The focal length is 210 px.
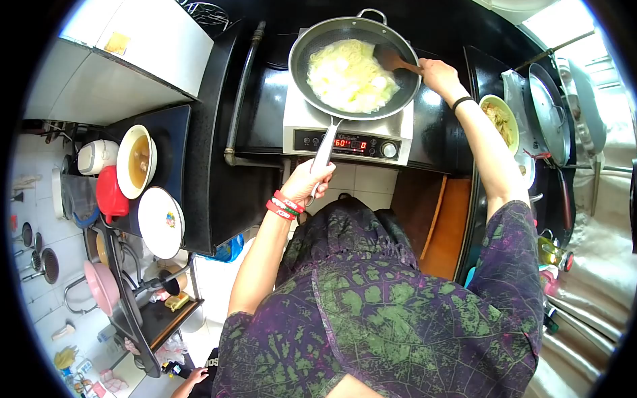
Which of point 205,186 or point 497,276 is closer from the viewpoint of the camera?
point 497,276

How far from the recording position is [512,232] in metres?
0.173

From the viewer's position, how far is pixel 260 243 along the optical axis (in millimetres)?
359

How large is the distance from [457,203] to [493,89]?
1.522 ft

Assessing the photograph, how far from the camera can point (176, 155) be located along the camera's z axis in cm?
48.1

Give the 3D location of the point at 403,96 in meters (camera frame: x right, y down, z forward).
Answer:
(0.224, -0.280, 0.476)

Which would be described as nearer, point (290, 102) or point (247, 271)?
point (247, 271)

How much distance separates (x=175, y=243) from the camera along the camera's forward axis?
1.520ft

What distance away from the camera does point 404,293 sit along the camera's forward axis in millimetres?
197

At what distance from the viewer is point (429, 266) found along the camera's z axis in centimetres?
67.5

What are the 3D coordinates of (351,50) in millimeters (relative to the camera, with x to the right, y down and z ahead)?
(87, -430, 482)

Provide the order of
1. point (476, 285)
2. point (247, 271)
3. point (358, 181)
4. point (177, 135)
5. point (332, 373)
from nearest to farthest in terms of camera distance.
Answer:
point (332, 373)
point (476, 285)
point (247, 271)
point (177, 135)
point (358, 181)

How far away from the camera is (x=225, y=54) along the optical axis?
0.479 meters

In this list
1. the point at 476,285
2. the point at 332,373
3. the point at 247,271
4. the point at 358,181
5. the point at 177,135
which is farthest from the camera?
the point at 358,181

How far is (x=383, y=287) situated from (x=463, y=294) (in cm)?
9.1

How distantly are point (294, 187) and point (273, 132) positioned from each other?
37.2cm

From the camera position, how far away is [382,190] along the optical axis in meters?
1.323

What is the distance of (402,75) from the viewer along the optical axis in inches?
18.13

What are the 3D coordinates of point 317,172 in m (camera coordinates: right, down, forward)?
(-0.002, -0.052, 0.404)

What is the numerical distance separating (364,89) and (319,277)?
0.475 m

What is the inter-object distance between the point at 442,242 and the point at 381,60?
25.26 inches

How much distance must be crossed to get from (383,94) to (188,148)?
578 millimetres
